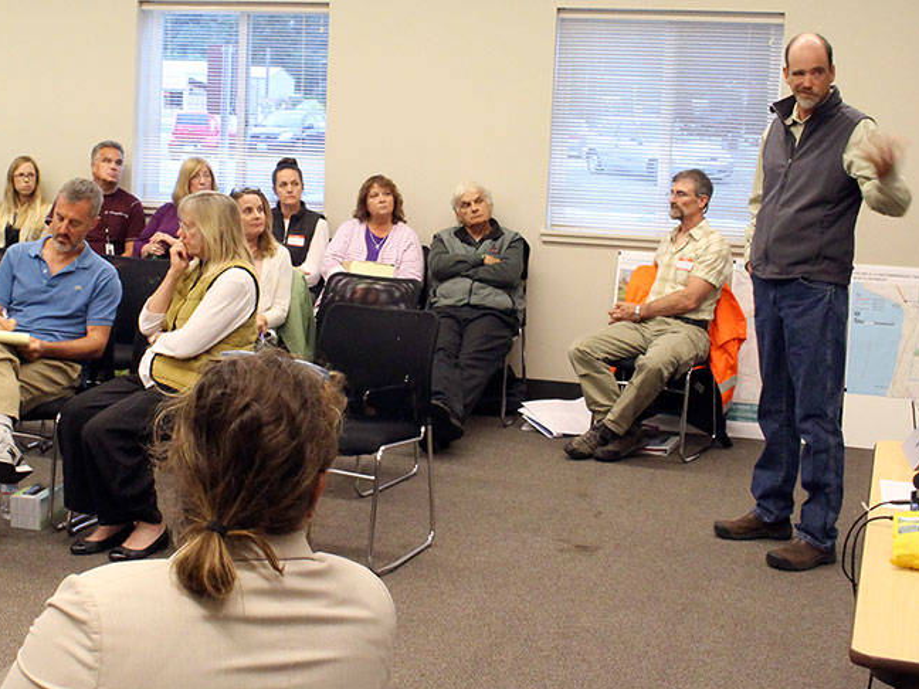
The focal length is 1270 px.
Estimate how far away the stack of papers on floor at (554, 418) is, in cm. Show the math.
Opposite edges: (521, 418), (591, 416)
True span ~ 35.8 cm
Span in pixels = sqrt((591 - 521)**2 + (418 - 416)**2) = 70 px
Depth = focal length * true span / span in pixels = 1270 * 35.8 / 70 = 649.5 cm
